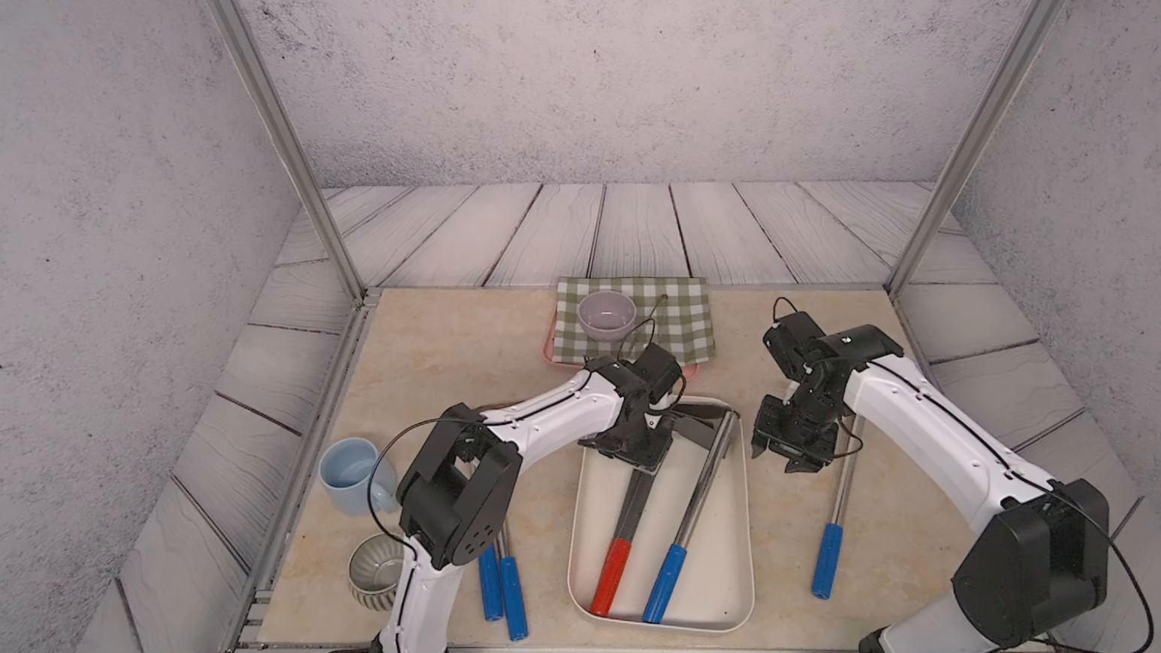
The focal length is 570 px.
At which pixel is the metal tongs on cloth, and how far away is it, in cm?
(662, 300), 118.7 cm
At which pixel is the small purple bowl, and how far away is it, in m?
(599, 312), 1.140 m
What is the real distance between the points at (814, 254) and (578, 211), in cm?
51.1
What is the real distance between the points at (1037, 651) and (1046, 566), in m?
0.52
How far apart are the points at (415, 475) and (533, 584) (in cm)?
39.3
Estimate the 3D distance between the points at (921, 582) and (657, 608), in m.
0.41
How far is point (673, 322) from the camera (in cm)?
116.6
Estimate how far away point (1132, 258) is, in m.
0.72
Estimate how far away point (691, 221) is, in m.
1.16
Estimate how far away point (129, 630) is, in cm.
66.8
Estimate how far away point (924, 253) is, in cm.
116.9
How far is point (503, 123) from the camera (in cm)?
99.0
